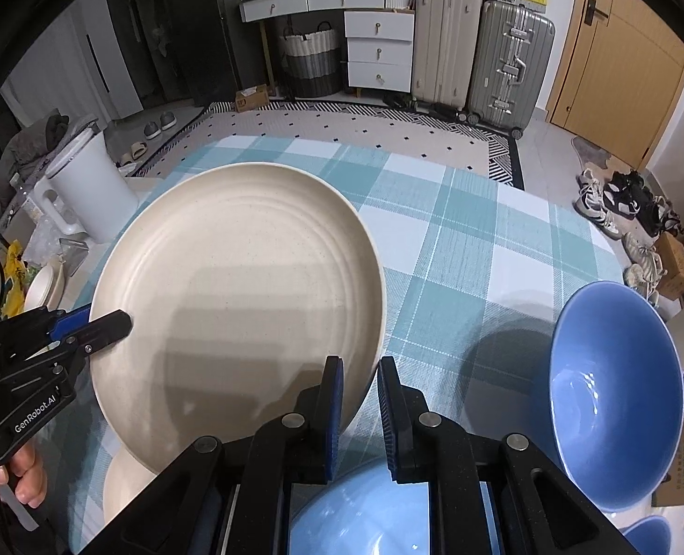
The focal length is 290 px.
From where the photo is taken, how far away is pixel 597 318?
169 mm

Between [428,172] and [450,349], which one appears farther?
[428,172]

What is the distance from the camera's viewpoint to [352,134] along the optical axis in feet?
4.351

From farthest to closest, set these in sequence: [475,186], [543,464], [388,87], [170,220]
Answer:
[388,87] > [475,186] > [170,220] > [543,464]

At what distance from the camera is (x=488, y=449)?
63mm

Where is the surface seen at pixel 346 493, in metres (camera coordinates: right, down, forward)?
(0.001, 0.105, 0.110)

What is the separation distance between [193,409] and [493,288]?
0.924 feet

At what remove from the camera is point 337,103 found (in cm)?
155.3

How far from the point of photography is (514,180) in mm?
1107

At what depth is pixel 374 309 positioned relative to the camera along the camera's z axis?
15.0 cm

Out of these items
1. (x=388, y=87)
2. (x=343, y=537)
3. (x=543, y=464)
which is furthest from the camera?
(x=388, y=87)

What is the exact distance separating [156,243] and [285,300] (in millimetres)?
124

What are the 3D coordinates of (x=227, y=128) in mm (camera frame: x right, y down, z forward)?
(-720, -932, 1499)

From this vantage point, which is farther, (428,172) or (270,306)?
(428,172)

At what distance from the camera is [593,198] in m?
0.931

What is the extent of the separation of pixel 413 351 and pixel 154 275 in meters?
0.224

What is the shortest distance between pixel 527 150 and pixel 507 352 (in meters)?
1.605

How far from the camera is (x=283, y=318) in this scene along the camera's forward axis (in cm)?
16.9

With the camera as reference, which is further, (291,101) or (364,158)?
(291,101)

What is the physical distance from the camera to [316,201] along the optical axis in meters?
0.182

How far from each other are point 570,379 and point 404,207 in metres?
0.264

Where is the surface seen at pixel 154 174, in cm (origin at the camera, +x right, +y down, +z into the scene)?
(-110.4, -61.8, 133.0)

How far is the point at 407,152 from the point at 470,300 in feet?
3.800
